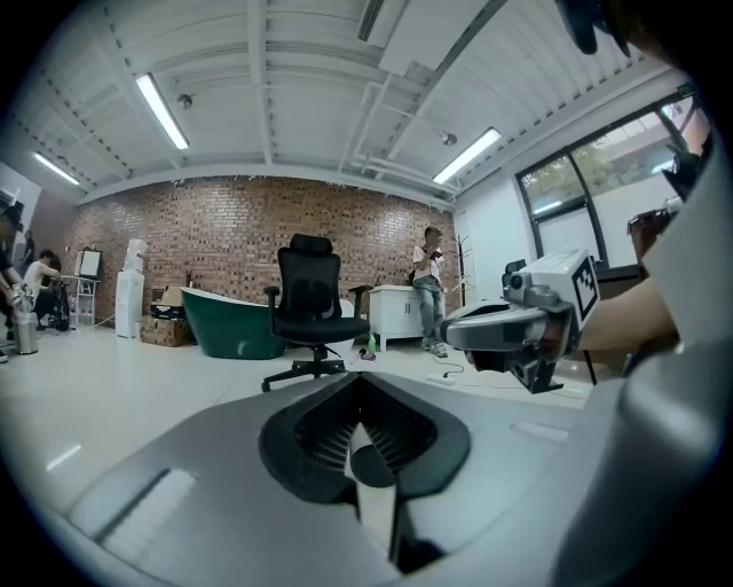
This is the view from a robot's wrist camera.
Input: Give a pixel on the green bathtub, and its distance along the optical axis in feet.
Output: column 230, row 327, 4.5 feet
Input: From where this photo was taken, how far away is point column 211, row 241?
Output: 6.2 feet
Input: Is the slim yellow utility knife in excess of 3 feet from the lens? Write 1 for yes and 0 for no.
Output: No slim yellow utility knife in view, so I can't say.
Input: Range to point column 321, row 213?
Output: 7.8 feet
